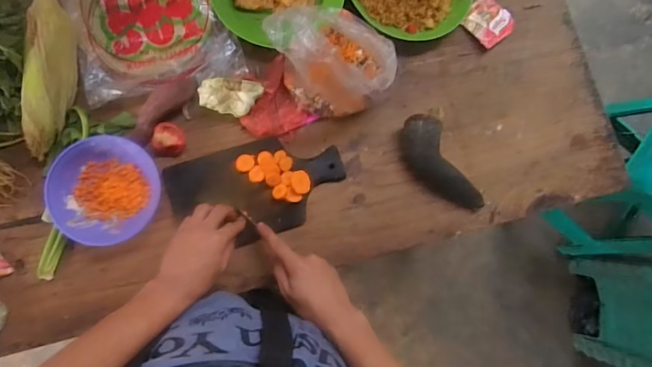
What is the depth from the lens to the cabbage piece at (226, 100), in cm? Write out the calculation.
Edges: (197, 89), (262, 94)
Actual size across the line of sight ≈ 9.6 cm
Size in pixels = √((262 − 197)² + (94 − 89)²) = 65 px
Focal length ≈ 430 px
Depth = focal length × actual size ÷ size in pixels = 430 × 9.6 ÷ 65 = 63.5 cm
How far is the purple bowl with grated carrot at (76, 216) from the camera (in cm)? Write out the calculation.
Edges: (43, 190), (161, 190)
Actual size across the line of sight ≈ 16.7 cm
Size in pixels = 161 − 43 = 118 px
Depth = focal length × actual size ÷ size in pixels = 430 × 16.7 ÷ 118 = 60.9 cm
